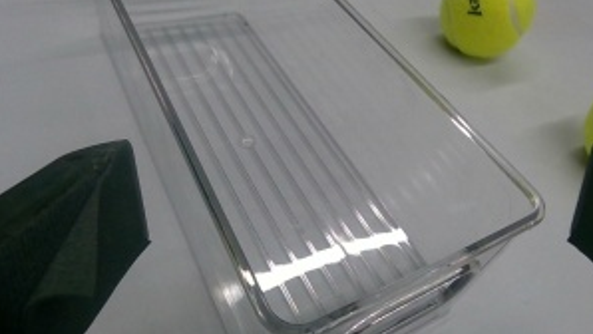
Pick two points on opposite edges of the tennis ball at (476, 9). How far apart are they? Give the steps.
Real size ≈ 6.5 cm
Endpoints: (440, 9), (534, 9)
Apparent size = 534 - 440 = 94 px
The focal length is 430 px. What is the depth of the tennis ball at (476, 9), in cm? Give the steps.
Depth = focal length · real size / apparent size = 430 · 6.5 / 94 = 29.7 cm
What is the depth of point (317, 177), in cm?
22.7
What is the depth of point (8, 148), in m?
0.20
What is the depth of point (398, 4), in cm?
37.5
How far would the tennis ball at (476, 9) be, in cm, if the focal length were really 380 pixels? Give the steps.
Depth = focal length · real size / apparent size = 380 · 6.5 / 94 = 26.3 cm
